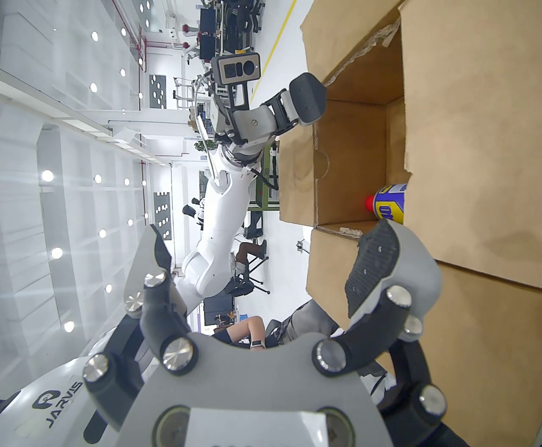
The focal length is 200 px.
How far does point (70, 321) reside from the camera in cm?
415.1

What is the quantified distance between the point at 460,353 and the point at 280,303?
2.945 m

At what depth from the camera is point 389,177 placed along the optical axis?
0.373 meters

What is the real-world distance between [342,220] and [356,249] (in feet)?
0.420

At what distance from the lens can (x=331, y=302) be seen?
0.288m

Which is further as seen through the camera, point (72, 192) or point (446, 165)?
point (72, 192)

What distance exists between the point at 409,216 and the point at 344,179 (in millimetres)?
205

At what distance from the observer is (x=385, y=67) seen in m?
0.259

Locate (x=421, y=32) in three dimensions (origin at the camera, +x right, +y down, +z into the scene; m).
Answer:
(0.130, -0.152, 0.146)

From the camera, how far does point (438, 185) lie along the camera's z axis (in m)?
0.146

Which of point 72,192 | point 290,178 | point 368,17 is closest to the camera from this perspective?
point 368,17

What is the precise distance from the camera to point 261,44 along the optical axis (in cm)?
327.4

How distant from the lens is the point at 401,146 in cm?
34.4

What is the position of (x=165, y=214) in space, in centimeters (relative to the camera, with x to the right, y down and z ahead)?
(-309.0, -9.8, 633.2)

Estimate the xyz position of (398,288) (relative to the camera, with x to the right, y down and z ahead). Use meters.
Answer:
(0.047, 0.024, 0.068)

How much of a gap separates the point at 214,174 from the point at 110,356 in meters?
0.363

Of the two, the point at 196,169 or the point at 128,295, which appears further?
the point at 196,169

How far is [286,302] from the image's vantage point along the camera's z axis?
264.5cm

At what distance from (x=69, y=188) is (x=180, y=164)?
2.834m

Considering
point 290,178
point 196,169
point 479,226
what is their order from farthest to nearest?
1. point 196,169
2. point 290,178
3. point 479,226

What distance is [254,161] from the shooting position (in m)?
0.343

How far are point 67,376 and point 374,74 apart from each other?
649mm

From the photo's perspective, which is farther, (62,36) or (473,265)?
(62,36)
